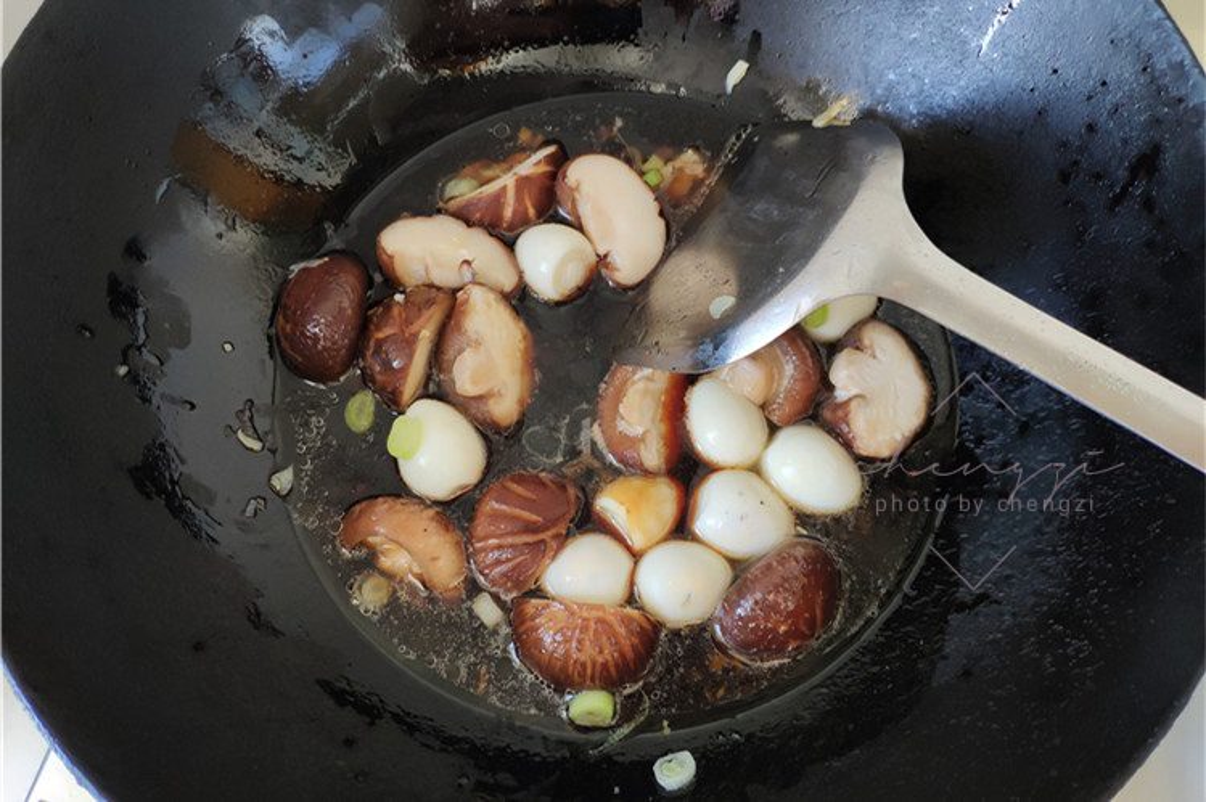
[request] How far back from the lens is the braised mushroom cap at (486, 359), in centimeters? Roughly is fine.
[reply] Approx. 38 centimeters.
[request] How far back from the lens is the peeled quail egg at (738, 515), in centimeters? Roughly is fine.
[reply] Approx. 37 centimeters.
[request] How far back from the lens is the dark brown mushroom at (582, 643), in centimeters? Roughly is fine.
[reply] Approx. 37 centimeters.
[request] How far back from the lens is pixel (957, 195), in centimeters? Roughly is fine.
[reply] Approx. 41 centimeters.
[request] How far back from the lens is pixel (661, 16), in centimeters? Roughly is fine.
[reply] Approx. 43 centimeters.
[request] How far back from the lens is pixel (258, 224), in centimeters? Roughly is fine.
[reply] Approx. 41 centimeters.
